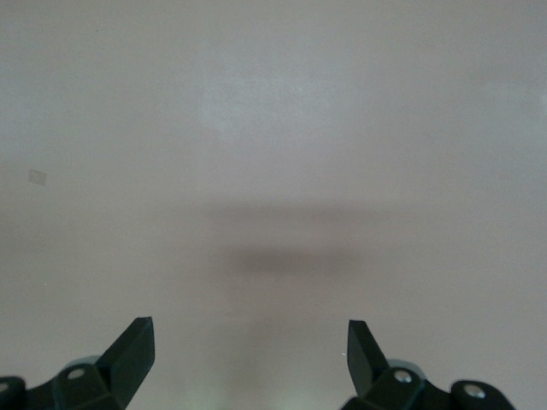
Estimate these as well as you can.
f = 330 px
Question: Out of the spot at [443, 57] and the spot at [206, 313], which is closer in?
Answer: The spot at [443, 57].

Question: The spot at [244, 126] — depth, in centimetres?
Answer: 54.0 centimetres.

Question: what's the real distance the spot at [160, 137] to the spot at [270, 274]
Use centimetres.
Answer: 29.8 centimetres.

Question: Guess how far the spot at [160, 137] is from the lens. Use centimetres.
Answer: 54.3 centimetres.

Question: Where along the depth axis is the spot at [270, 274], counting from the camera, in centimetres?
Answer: 58.3 centimetres.

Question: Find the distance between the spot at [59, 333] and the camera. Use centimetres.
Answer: 60.4 centimetres.

